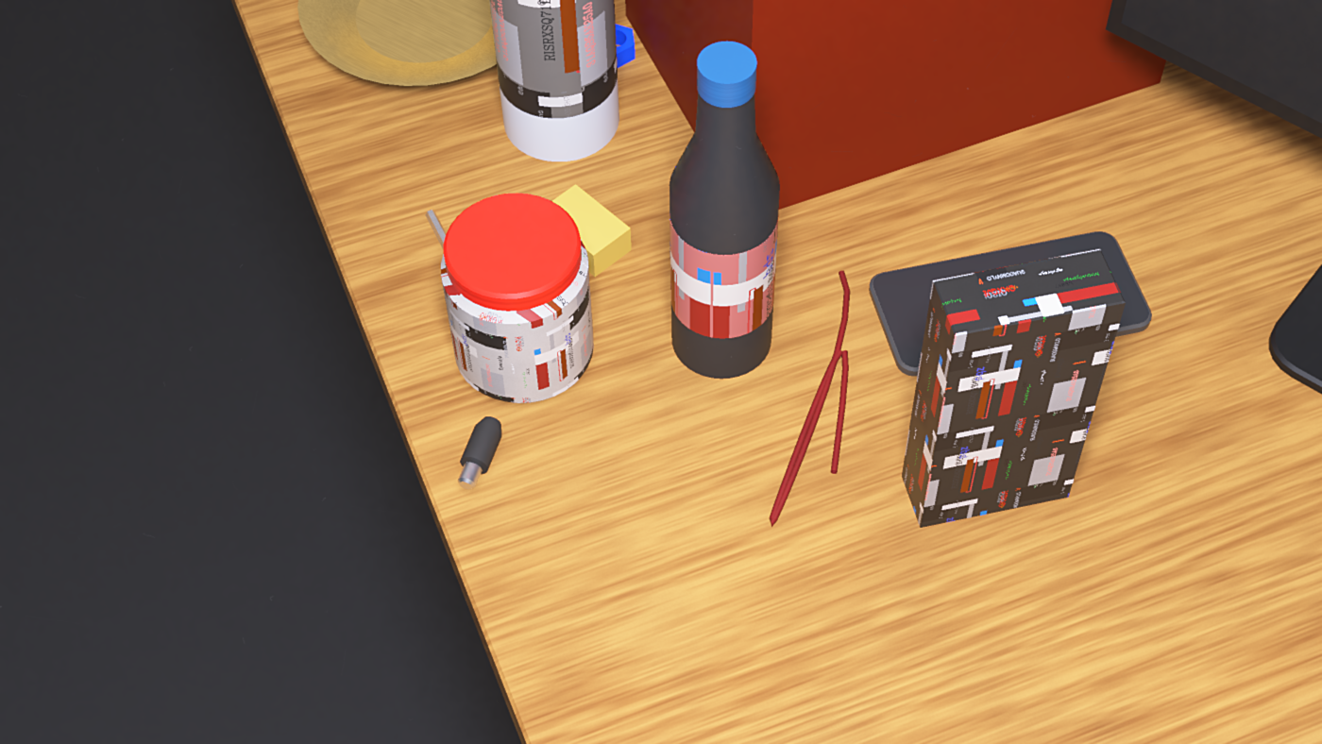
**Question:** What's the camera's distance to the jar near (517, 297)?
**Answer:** Approximately 41 in.

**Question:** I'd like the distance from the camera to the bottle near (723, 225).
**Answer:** 41 in from the camera.

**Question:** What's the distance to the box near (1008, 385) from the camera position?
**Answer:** Looks like 39 in.

